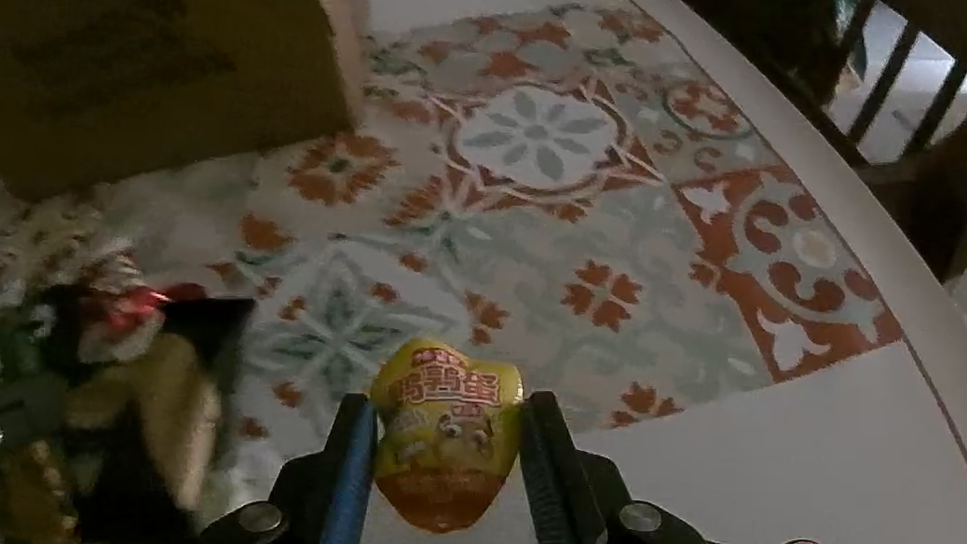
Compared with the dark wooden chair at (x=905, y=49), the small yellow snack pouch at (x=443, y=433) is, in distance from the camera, closer.
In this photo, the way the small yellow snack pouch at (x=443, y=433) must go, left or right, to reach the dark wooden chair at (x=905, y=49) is right.
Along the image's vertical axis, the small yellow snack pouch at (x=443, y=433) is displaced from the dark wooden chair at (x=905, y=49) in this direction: down.
